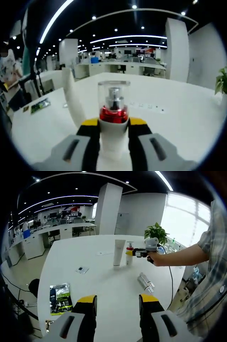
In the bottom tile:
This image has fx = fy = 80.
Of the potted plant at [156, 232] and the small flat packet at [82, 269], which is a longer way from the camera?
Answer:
The potted plant
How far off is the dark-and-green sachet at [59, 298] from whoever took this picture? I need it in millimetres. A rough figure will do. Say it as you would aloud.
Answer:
Two hundred nineteen millimetres
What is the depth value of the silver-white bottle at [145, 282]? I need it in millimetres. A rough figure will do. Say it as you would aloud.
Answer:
Three hundred sixty-three millimetres
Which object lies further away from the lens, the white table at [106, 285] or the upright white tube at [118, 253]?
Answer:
The upright white tube
